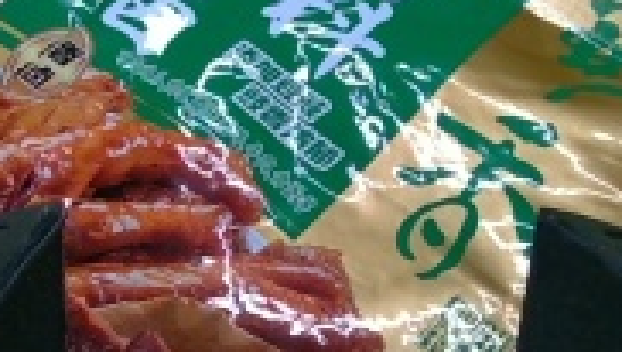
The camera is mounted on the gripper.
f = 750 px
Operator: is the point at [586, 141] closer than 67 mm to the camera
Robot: Nope
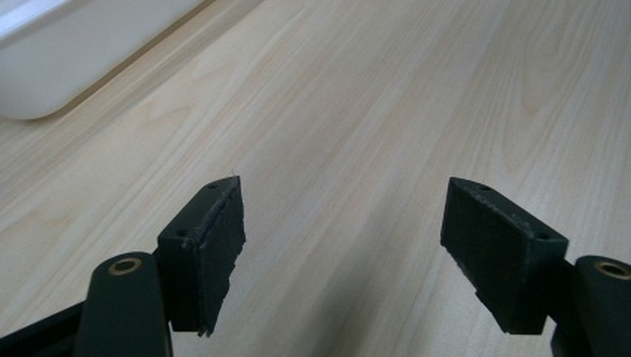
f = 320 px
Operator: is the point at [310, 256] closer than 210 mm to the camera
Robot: Yep
